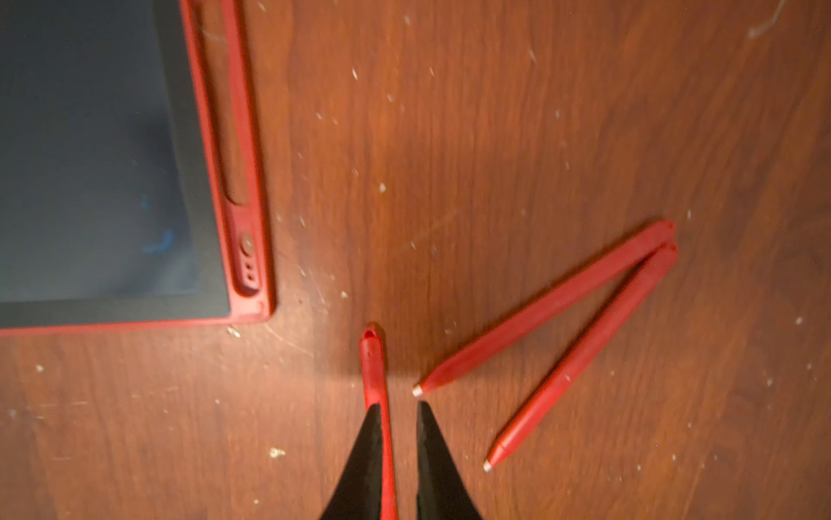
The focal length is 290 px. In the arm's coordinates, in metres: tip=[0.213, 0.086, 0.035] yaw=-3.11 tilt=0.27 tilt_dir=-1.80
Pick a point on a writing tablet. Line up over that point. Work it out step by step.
Writing tablet: at (89, 157)
Going straight down, the gripper lands at: (401, 374)
Error right in the picture ≈ -0.105 m
Error up in the picture ≈ 0.079 m
Picture right, in the arm's axes = (cos(yaw), sin(yaw)) = (cos(-3.11), sin(-3.11)) = (-1.000, -0.032)
Picture up, in the arm's axes = (-sin(yaw), cos(yaw)) = (0.032, -1.000)
Move = error right × picture right + error up × picture up = -0.105 × (-1.000, -0.032) + 0.079 × (0.032, -1.000) = (0.108, -0.076) m
Goal = tip + move = (0.213, 0.086) + (0.108, -0.076) = (0.321, 0.010) m
Length of the move = √(0.108² + (-0.076)²) = 0.132 m
Lined up before the move (within 0.02 m)? 0.132 ≥ 0.02, so no
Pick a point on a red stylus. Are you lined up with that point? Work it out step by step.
Red stylus: at (374, 368)
Going straight down, the gripper lands at: (401, 374)
Error right in the picture ≈ -0.011 m
Error up in the picture ≈ 0.004 m
Picture right, in the arm's axes = (cos(yaw), sin(yaw)) = (cos(-3.11), sin(-3.11)) = (-1.000, -0.032)
Picture up, in the arm's axes = (-sin(yaw), cos(yaw)) = (0.032, -1.000)
Move = error right × picture right + error up × picture up = -0.011 × (-1.000, -0.032) + 0.004 × (0.032, -1.000) = (0.011, -0.004) m
Goal = tip + move = (0.213, 0.086) + (0.011, -0.004) = (0.224, 0.082) m
Length of the move = √(0.011² + (-0.004)²) = 0.012 m
Lined up (within 0.02 m)? 0.012 < 0.02, so yes
